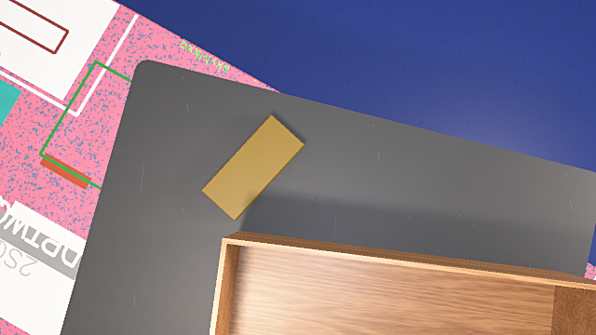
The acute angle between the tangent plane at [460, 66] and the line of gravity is 90 deg.
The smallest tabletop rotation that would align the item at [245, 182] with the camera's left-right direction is 48 deg.
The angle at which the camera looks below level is 86 deg.
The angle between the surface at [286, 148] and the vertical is 90 deg.
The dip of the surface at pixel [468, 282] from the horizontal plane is 0 deg.
